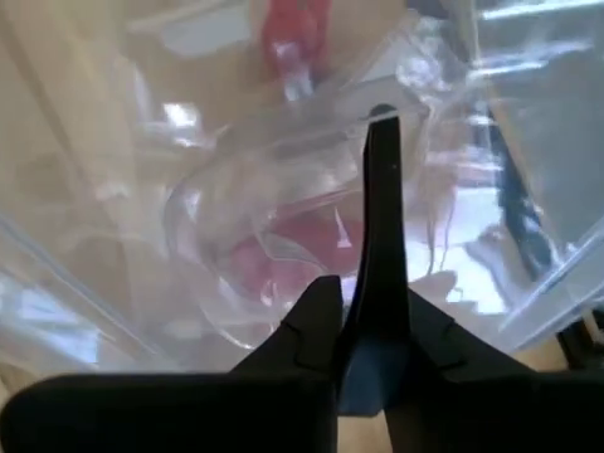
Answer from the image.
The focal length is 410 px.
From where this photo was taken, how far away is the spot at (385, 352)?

3 inches or so.

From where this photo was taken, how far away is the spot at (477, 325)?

14 inches or so.

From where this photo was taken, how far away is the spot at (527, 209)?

14 inches or so.

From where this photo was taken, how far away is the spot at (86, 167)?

13 inches or so.

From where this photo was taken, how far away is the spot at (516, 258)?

14 inches or so.

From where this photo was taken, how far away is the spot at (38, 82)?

13 inches or so.

